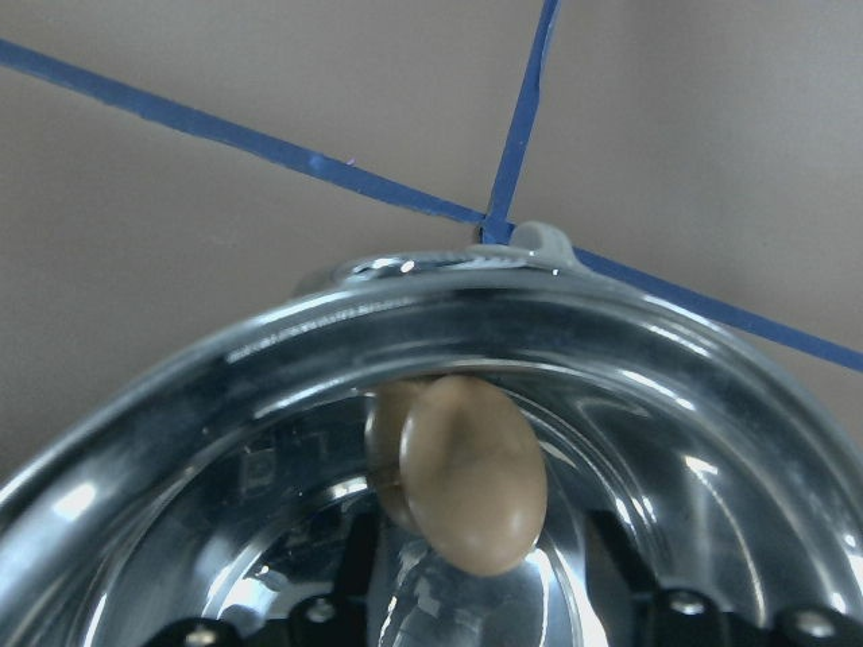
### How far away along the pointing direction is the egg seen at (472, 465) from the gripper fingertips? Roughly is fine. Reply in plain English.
Roughly 1 cm ahead of the tips.

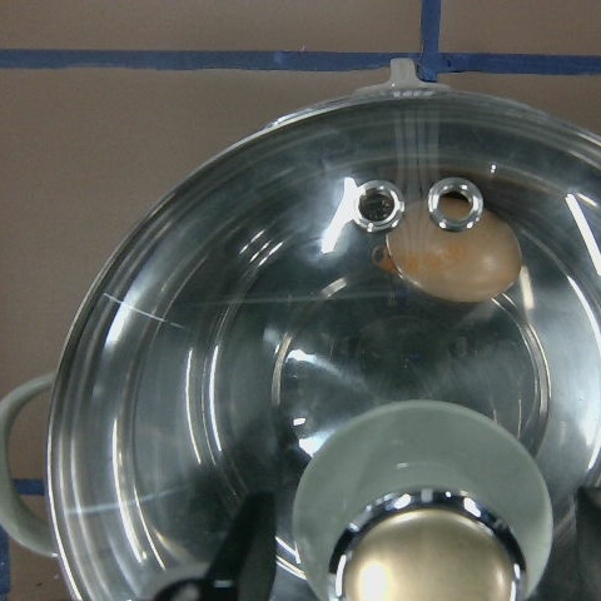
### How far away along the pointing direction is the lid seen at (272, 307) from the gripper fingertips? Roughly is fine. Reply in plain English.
Roughly 11 cm ahead of the tips.

